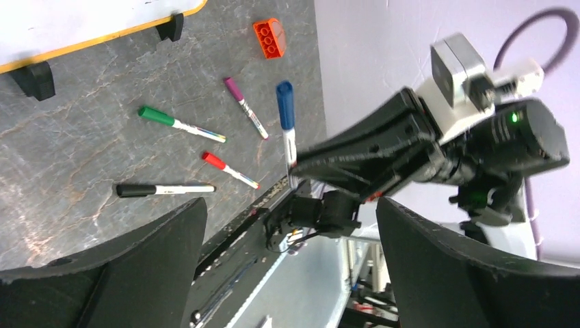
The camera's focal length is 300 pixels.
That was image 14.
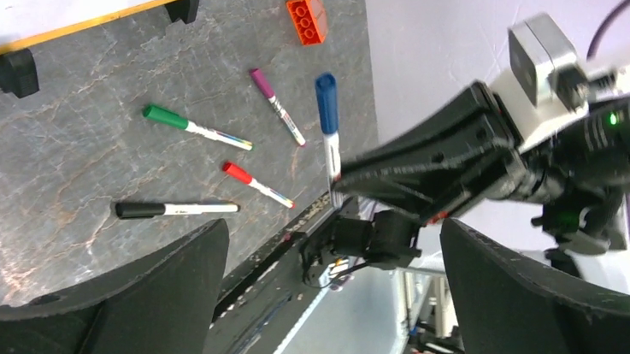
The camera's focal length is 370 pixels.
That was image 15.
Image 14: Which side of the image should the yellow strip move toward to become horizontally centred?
right

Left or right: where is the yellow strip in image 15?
left

